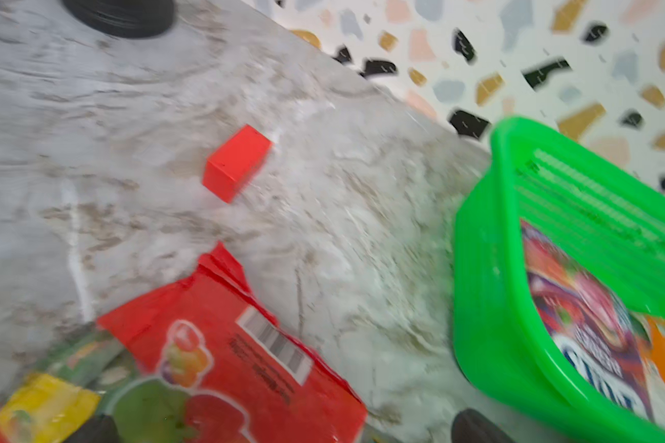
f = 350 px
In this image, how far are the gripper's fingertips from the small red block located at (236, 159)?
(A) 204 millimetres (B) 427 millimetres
(A) 204 millimetres
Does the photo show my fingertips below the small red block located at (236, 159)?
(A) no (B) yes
(B) yes
